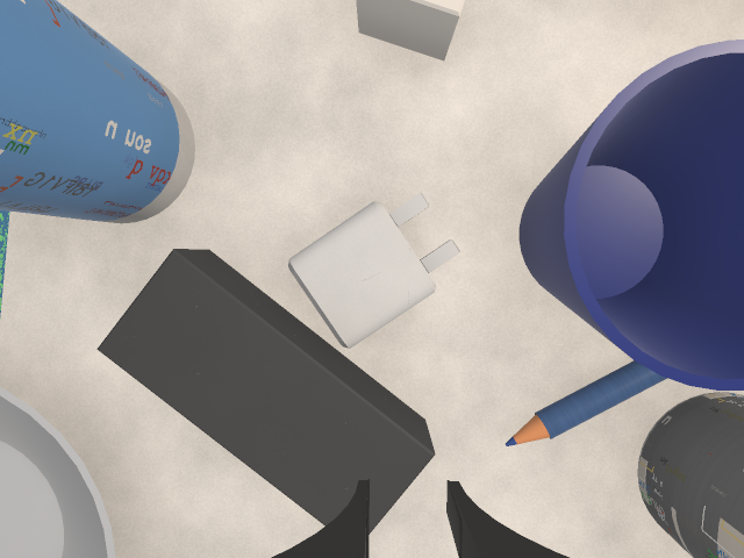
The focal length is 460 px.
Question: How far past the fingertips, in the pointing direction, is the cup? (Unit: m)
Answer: Roughly 0.058 m.

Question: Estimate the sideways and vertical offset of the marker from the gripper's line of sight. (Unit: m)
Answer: Right 0.074 m / up 0.010 m.

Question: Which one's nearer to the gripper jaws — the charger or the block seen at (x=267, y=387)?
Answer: The block.

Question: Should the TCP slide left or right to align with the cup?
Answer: Right.

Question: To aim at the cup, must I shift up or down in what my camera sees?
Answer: Up.

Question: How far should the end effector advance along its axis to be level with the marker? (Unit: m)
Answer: Roughly 0.051 m.

